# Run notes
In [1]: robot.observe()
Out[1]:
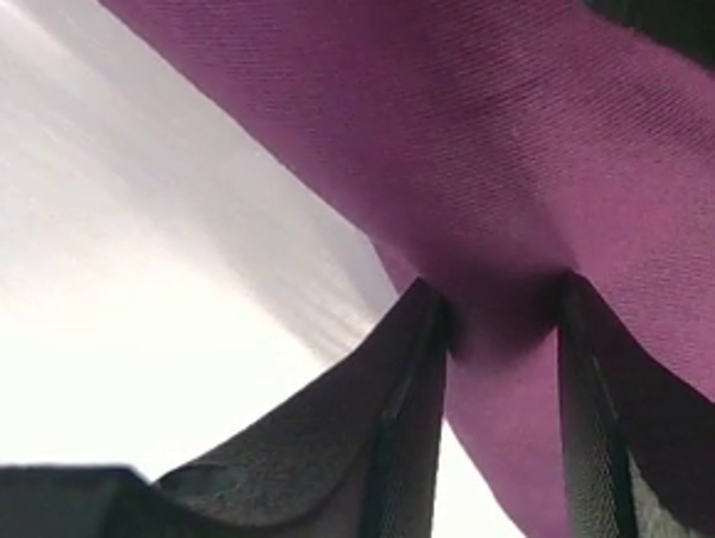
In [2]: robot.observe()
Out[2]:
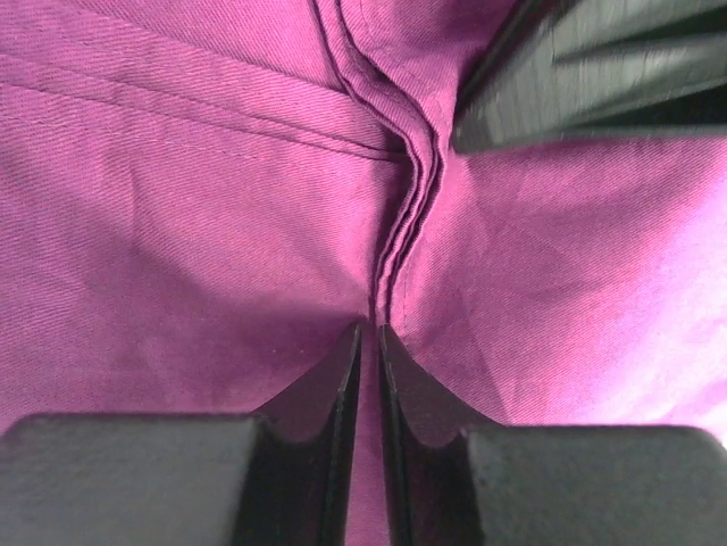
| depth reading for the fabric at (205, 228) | 11.0 cm. |
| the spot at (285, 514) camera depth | 4.3 cm. |
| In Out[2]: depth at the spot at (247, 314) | 12.8 cm. |
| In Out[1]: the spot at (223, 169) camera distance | 17.1 cm. |
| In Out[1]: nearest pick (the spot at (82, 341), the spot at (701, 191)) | The spot at (701, 191). |
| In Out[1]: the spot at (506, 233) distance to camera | 14.2 cm. |
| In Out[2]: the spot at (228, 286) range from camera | 12.1 cm. |
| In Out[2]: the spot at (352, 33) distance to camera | 10.4 cm. |
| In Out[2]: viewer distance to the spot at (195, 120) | 10.1 cm. |
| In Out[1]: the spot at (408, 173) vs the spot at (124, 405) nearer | The spot at (408, 173). |
